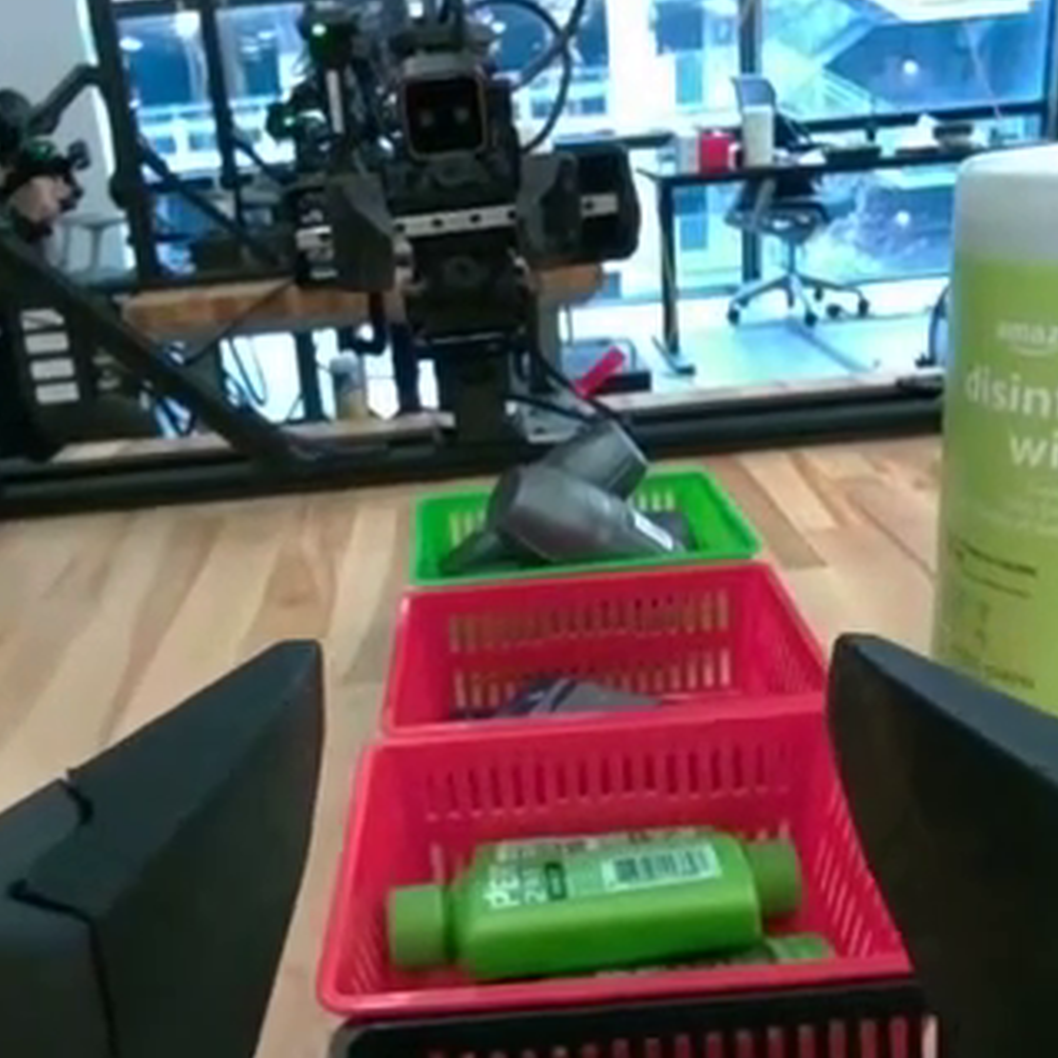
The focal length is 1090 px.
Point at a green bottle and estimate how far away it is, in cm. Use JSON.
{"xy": [593, 903], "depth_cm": 28.2}
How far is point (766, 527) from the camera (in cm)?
64.1
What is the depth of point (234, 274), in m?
1.890
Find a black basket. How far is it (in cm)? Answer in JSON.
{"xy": [810, 1053], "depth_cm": 24.2}
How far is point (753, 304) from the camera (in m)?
4.426
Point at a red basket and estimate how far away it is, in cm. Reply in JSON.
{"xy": [470, 786], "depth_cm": 34.8}
